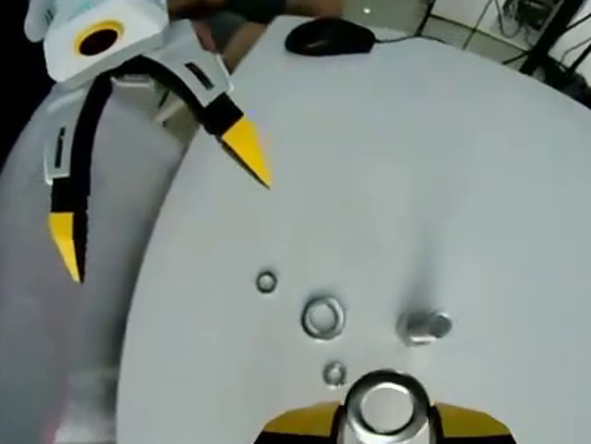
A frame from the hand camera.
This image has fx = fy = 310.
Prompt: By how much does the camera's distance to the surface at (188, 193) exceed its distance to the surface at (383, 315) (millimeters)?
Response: 68

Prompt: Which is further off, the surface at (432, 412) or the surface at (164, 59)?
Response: surface at (164, 59)

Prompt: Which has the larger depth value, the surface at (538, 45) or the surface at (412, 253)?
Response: surface at (538, 45)

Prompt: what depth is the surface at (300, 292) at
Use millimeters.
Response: 259

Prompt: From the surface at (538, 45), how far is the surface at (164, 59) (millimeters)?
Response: 767

